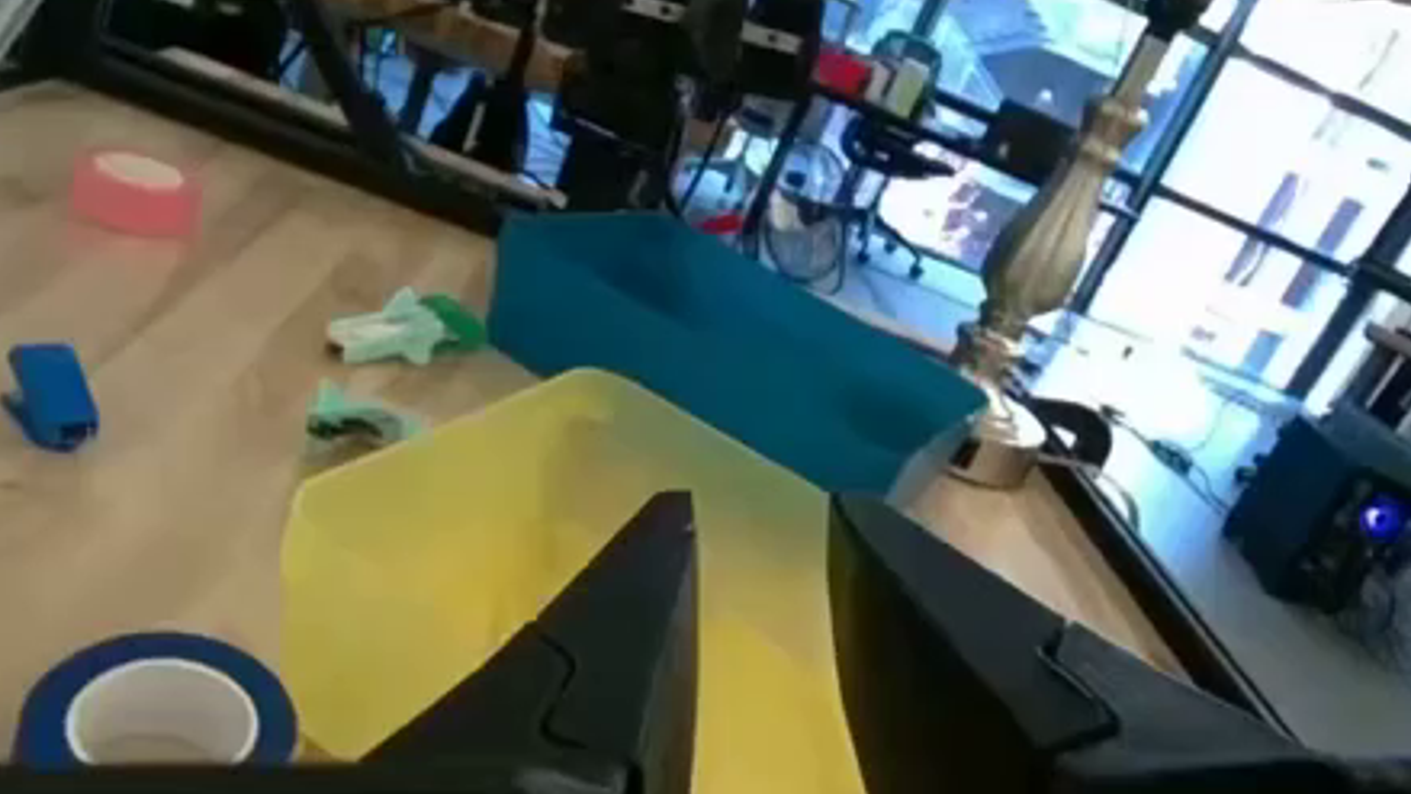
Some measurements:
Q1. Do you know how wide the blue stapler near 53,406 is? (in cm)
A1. 2.9 cm

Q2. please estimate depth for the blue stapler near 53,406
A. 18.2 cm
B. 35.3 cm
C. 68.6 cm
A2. B. 35.3 cm

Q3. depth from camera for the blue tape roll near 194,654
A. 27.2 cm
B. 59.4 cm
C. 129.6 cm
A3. A. 27.2 cm

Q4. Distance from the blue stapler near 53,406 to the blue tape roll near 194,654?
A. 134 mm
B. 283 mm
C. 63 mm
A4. A. 134 mm

